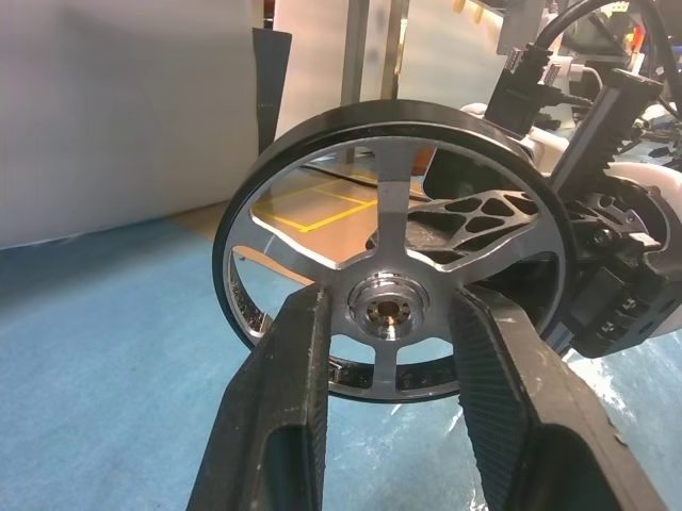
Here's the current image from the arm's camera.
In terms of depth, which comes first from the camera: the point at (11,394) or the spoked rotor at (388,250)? spoked rotor at (388,250)
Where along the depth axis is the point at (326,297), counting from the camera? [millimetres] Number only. 86
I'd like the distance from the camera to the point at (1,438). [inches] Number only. 9.6
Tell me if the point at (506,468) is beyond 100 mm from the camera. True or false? false
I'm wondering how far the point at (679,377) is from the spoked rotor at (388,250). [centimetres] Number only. 37.0
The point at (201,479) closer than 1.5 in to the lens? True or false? false
